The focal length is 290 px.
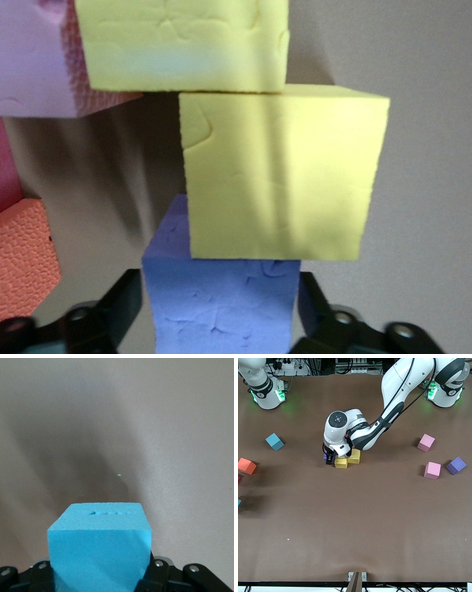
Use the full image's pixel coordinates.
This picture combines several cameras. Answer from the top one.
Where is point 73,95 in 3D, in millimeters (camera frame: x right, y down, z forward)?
(-50, -25, 86)

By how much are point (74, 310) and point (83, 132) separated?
88mm

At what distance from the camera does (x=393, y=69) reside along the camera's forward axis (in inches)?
5.25

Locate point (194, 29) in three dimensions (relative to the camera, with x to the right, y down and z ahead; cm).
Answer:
(-1.2, -4.1, 7.7)

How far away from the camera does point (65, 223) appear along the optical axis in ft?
0.559

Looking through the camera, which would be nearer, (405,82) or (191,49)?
(191,49)

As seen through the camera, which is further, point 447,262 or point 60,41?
point 447,262

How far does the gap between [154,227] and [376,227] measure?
0.428 feet

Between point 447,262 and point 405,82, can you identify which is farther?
point 447,262

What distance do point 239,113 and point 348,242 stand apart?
0.060 m

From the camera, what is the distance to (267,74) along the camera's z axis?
0.081 meters

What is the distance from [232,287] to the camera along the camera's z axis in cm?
11.3

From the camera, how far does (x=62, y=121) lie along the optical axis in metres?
0.147

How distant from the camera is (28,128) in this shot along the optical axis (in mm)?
149

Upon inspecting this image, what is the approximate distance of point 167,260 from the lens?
10.9 centimetres

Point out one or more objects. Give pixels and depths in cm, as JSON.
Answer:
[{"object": "purple block", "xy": [222, 302], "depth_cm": 11.6}, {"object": "yellow block", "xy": [280, 178], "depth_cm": 9.3}]

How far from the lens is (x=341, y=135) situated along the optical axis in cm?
8.7
